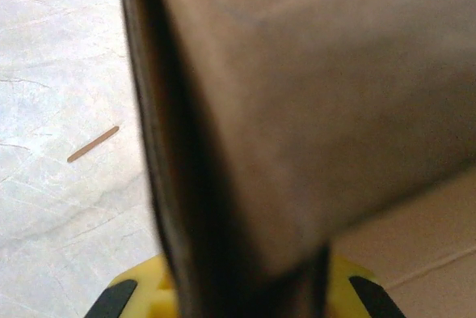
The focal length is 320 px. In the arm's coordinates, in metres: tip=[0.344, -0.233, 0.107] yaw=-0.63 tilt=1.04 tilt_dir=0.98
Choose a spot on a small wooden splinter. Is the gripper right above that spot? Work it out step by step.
Small wooden splinter: at (82, 151)
Where the gripper would land: (251, 283)
Offset right in the image ≈ -0.114 m
Offset up in the image ≈ 0.082 m
Image right, in the arm's axes = (cos(yaw), sin(yaw)) = (cos(-0.63), sin(-0.63)) = (0.808, -0.589)
Image up, in the arm's axes = (-sin(yaw), cos(yaw)) = (0.589, 0.808)
Move = offset right × image right + offset up × image up = -0.114 × (0.808, -0.589) + 0.082 × (0.589, 0.808) = (-0.044, 0.133) m
New position = tip + move = (0.344, -0.233) + (-0.044, 0.133) = (0.300, -0.100) m
Length of the move = √((-0.044)² + 0.133²) = 0.140 m
Lined up (within 0.02 m)? 0.140 ≥ 0.02, so no
